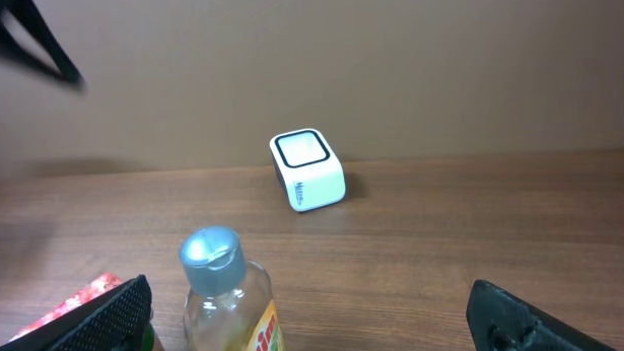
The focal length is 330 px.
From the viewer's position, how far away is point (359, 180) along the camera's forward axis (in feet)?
1.853

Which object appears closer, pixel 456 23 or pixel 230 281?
pixel 230 281

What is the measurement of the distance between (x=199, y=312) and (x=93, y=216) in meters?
0.513

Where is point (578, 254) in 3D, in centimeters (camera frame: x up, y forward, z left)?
(-8.3, 34.8, -28.3)

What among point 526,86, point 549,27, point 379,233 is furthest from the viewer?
point 526,86

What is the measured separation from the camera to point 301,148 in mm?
521

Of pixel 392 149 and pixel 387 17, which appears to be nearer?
pixel 387 17

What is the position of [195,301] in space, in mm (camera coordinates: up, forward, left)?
(-68, 176, 63)

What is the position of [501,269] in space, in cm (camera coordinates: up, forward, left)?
(-9.8, 34.3, -19.8)

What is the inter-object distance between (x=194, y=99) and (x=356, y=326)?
0.512 m

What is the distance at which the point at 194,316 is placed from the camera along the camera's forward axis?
177 mm

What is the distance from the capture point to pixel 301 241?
1.409 ft

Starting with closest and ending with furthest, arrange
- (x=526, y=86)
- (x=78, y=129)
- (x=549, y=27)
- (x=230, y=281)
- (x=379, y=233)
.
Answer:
(x=230, y=281) → (x=379, y=233) → (x=549, y=27) → (x=526, y=86) → (x=78, y=129)

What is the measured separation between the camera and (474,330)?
9.2cm

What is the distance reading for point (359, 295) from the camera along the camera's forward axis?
13.23 inches

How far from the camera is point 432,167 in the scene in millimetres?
568

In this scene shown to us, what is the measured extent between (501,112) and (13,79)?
95.5 cm

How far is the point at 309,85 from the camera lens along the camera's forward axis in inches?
22.90

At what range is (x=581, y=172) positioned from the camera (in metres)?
0.492

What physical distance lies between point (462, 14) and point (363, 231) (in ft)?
1.170

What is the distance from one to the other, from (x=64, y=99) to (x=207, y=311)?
2.383ft

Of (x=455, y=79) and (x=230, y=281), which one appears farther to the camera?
(x=455, y=79)

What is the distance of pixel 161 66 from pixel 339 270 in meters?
0.501
